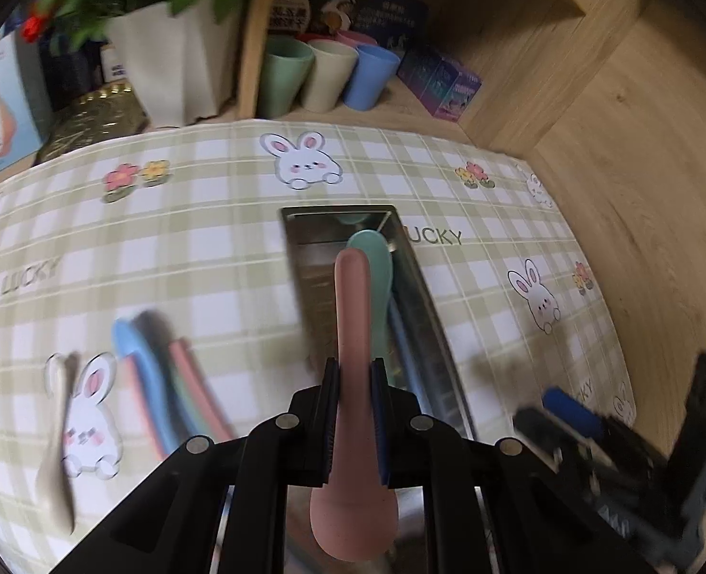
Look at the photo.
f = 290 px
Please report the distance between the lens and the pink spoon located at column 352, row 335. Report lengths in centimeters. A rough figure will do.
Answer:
Around 13 cm.
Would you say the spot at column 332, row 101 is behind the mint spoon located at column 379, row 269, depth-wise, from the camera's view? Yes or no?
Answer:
Yes
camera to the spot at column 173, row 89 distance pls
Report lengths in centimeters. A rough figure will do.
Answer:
The depth is 23 cm.
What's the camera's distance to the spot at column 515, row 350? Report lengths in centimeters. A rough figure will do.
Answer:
I'd say 27 cm.
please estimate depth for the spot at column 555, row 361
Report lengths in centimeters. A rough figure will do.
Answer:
Around 28 cm.
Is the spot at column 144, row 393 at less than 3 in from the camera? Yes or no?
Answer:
No
